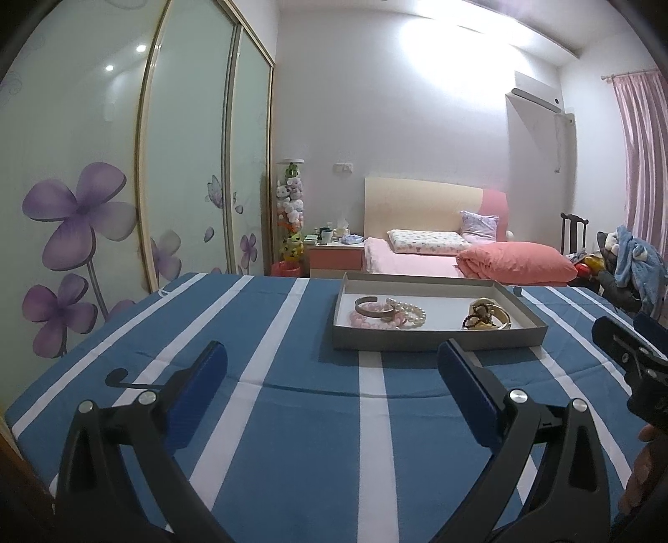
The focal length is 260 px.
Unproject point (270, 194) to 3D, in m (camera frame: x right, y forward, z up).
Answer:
(-0.584, 2.280, 0.727)

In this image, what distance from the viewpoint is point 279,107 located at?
203.5cm

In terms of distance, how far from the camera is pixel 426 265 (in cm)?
162.8

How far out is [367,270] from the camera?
5.758ft

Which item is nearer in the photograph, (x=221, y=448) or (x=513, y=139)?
(x=221, y=448)

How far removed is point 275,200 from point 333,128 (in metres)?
0.86

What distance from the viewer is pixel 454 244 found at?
6.054 feet

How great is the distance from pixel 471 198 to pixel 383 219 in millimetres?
898

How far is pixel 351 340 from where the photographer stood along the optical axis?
31.0 centimetres

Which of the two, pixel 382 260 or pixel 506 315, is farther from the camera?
pixel 382 260

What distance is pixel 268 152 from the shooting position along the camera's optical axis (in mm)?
2142

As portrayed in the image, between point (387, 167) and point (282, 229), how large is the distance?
3.636ft

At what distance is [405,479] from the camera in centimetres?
14.3

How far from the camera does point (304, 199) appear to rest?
2299 millimetres

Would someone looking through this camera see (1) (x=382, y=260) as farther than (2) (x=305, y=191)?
No

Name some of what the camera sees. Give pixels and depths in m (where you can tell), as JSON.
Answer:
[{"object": "gold bangle", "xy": [497, 318]}, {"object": "pink bed", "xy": [459, 255], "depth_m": 1.598}, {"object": "shallow grey tray", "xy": [439, 341]}, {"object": "blue-and-white striped cloth", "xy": [317, 439], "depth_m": 0.187}, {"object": "pearl bracelet", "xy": [411, 312]}, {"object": "metal bangle", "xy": [373, 308]}]

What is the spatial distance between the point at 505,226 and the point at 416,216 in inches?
38.42

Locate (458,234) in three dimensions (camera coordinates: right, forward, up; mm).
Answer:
(1176, 2201, 363)
